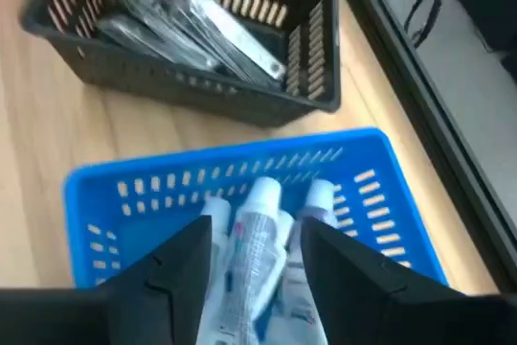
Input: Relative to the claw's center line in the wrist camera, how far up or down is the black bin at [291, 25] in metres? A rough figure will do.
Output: up by 0.08 m
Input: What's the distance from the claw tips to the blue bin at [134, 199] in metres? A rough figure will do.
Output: 0.06 m
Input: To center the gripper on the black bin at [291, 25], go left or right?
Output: right
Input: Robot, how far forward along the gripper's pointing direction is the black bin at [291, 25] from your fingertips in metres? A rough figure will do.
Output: 0.16 m
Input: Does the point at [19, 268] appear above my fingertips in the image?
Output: no
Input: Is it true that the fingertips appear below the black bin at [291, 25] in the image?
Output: yes
